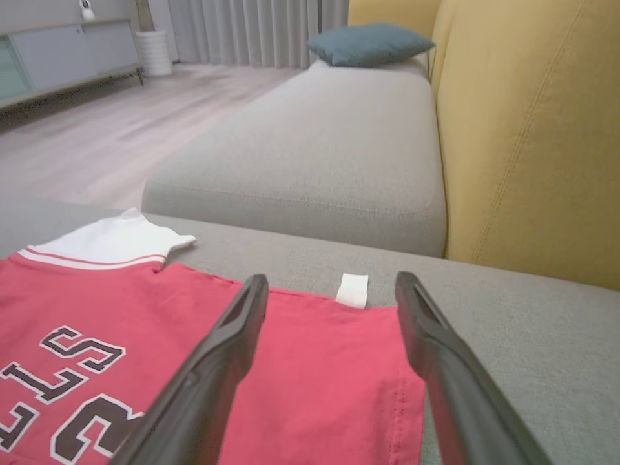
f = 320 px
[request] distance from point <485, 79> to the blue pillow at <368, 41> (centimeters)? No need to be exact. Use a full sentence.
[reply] The distance of point <485, 79> from the blue pillow at <368, 41> is about 113 cm.
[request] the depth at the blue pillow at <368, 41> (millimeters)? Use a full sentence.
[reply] From where the picture was taken, the blue pillow at <368, 41> is about 1431 mm away.
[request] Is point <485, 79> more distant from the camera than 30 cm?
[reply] yes
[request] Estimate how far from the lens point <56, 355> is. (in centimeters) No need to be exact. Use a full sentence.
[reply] Relative to the camera, point <56, 355> sits at a depth of 23 cm.
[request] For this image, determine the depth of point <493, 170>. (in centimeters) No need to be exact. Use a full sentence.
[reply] The depth of point <493, 170> is 39 cm.
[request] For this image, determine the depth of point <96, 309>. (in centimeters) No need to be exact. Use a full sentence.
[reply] The camera is separated from point <96, 309> by 27 cm.
